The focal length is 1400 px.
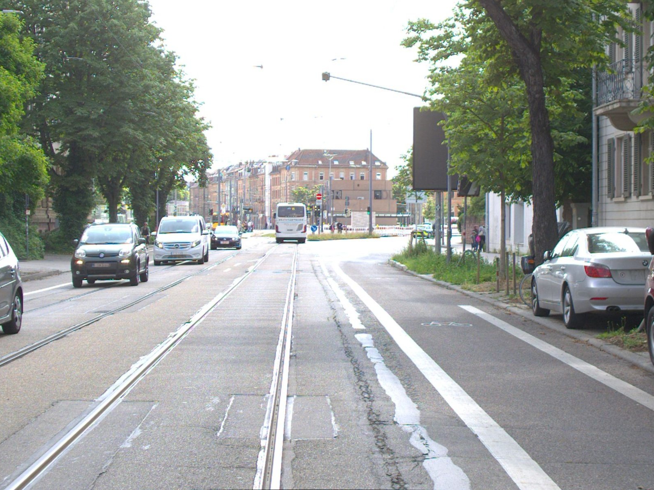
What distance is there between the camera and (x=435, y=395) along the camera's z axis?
1256cm

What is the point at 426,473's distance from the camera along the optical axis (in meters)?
8.57

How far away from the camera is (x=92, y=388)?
12.7 meters

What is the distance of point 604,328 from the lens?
20.7 m

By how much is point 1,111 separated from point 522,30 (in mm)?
21319

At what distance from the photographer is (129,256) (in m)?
35.0

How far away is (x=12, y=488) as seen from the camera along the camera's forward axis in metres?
8.01

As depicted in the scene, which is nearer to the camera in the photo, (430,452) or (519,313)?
(430,452)

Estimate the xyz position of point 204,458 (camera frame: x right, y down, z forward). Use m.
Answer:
(-0.78, 1.36, 8.96)

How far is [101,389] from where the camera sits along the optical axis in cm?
1271

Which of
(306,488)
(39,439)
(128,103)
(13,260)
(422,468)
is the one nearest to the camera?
(306,488)

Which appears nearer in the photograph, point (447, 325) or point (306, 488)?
point (306, 488)

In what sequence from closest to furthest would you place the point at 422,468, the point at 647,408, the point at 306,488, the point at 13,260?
the point at 306,488 < the point at 422,468 < the point at 647,408 < the point at 13,260

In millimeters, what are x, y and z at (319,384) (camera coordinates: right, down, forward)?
(-75, 1308, 13263)

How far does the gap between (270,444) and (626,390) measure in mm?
4848

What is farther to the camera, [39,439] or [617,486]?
[39,439]

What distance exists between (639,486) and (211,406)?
4.30 meters

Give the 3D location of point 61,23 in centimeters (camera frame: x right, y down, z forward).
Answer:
(-1303, -1082, 6852)

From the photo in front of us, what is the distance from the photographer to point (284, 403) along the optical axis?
12.1 meters

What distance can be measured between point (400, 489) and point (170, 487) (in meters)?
1.31

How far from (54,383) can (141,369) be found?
1.63 meters

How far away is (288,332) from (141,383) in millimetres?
6283

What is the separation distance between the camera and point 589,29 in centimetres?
2528
